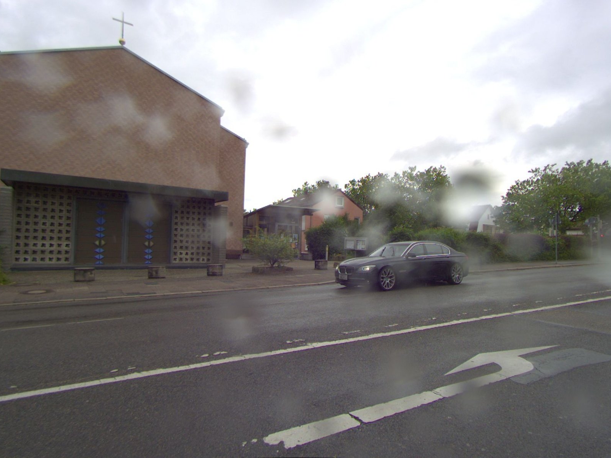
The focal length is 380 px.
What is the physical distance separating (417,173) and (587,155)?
22.9 metres

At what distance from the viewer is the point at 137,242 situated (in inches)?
741

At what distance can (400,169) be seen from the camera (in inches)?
2683

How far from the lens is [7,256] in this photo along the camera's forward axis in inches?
592

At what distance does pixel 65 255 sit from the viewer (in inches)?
669

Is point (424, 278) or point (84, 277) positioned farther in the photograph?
point (424, 278)

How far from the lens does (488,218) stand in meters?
72.1

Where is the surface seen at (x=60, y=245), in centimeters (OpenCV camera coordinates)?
(-1116, 70, 1690)

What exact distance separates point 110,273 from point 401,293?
1100 centimetres

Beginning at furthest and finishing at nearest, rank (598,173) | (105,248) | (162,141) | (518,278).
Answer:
(598,173)
(162,141)
(105,248)
(518,278)

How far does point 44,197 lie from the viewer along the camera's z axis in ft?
54.4

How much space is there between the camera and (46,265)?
51.4 feet

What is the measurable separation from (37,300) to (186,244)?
36.8 feet

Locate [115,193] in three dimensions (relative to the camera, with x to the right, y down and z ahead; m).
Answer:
(-9.26, -1.66, 18.24)

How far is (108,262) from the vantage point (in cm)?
1745

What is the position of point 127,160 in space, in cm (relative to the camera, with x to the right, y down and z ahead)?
(-1039, -382, 2181)

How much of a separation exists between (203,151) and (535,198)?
45800mm

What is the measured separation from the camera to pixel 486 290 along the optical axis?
1021 cm

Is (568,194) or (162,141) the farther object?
(568,194)

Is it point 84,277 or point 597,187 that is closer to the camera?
point 84,277

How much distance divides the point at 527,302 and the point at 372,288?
4204 millimetres

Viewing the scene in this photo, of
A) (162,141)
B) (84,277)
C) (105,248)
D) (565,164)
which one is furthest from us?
(565,164)

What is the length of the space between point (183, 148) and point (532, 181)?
51.4 metres
